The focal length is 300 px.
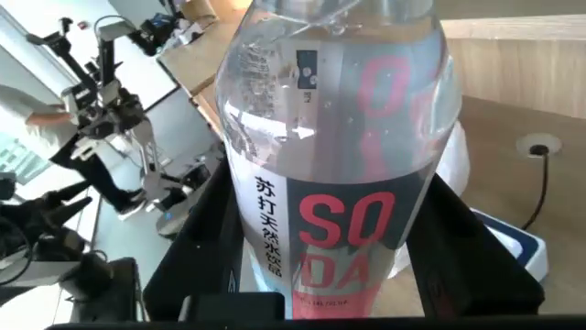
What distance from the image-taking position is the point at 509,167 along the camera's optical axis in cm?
49.3

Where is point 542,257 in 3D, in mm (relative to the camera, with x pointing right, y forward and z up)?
(284, 336, -105)

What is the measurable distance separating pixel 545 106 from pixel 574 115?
41 millimetres

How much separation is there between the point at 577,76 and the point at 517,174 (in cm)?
16.0

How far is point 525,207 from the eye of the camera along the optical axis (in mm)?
434

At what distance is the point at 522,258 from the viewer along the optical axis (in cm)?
33.0

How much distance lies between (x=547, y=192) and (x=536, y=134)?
134 millimetres

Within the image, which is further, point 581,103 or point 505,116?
point 505,116

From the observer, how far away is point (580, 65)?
1.375 ft

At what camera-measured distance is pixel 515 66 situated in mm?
496

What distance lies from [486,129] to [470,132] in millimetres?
28

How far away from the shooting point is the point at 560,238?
0.39 metres

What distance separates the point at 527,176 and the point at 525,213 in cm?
7.4

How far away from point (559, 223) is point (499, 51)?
0.29 m

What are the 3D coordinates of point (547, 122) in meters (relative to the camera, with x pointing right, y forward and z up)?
(0.440, 0.510, 0.073)

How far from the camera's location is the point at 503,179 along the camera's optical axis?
1.585 feet

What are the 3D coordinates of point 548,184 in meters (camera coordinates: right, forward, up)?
(0.383, 0.442, -0.030)

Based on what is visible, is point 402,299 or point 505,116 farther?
point 505,116

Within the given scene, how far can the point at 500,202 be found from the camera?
0.46 meters

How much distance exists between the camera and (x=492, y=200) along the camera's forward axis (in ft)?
1.52
